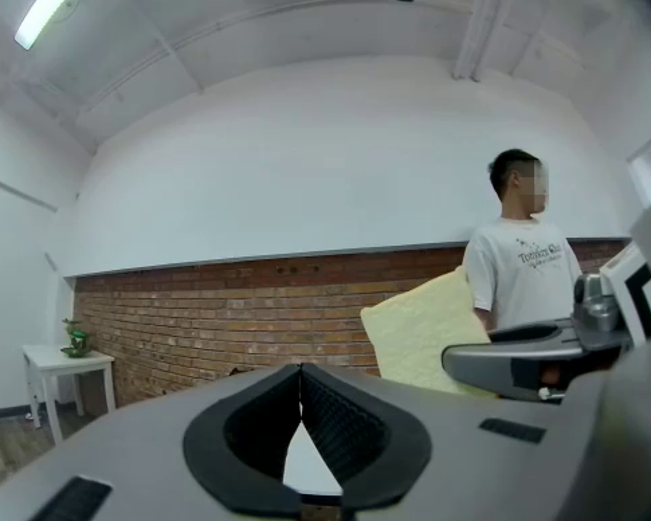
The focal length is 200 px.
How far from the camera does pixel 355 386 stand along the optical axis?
80mm

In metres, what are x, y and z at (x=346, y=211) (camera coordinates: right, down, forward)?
(0.102, -0.230, 0.943)

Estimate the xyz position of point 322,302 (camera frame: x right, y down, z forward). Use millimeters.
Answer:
(-12, 211, 993)

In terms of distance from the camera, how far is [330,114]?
109.3cm

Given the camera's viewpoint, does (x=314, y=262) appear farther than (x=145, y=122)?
No

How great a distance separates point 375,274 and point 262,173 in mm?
801

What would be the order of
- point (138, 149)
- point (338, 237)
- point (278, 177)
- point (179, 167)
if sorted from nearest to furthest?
point (338, 237) < point (278, 177) < point (179, 167) < point (138, 149)

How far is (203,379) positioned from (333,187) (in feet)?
4.179

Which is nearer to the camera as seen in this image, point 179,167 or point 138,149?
point 179,167

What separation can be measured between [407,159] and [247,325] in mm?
1217

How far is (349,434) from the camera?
6.5 cm

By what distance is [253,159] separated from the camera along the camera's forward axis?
1060 millimetres

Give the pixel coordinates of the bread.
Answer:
(423, 329)

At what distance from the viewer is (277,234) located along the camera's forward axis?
3.093ft

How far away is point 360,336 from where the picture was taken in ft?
3.077

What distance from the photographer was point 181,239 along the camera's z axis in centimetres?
98.3

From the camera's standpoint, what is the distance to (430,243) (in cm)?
89.1

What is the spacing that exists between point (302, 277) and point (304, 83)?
1.358 meters
